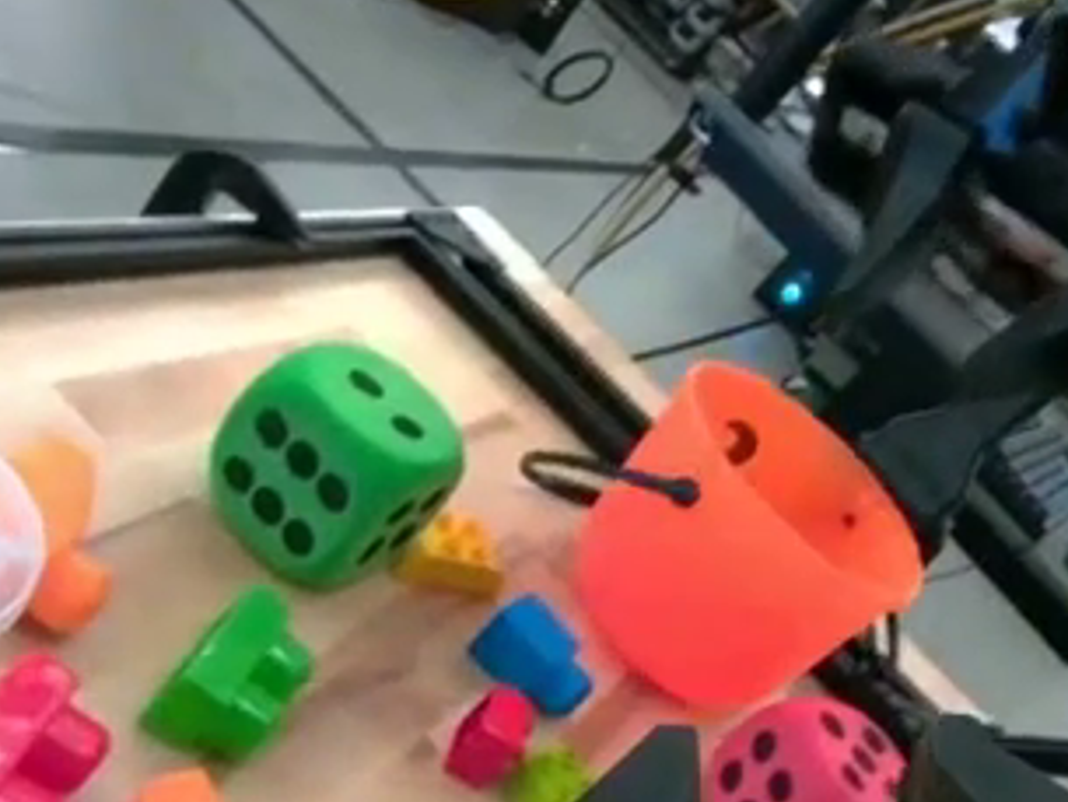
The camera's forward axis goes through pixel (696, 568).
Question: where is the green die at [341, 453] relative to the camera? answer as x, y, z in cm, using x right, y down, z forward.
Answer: (-14.6, -4.7, 46.6)

